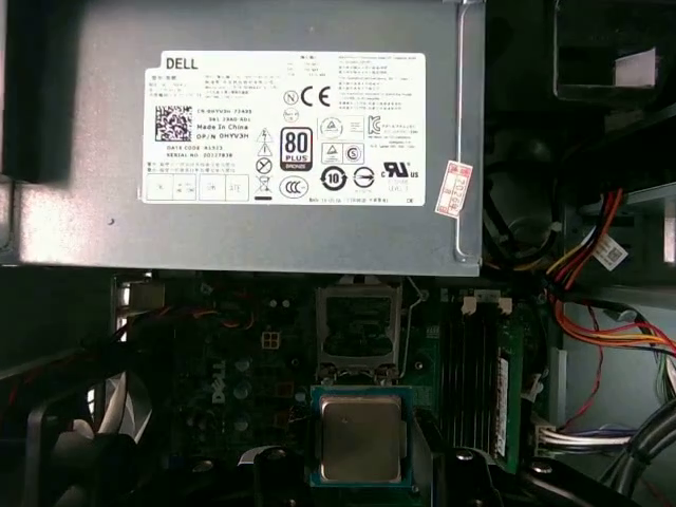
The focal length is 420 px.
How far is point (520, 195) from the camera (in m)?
0.269
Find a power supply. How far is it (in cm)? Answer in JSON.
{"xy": [286, 138], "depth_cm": 11.5}
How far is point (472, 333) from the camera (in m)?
0.250
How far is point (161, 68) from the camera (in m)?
0.115
